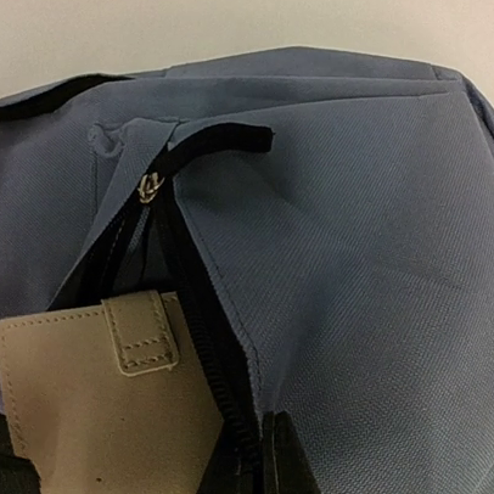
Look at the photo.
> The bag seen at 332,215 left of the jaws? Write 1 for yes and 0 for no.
0
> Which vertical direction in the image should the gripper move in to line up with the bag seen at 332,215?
up
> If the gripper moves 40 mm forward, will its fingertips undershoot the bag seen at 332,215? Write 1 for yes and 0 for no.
1
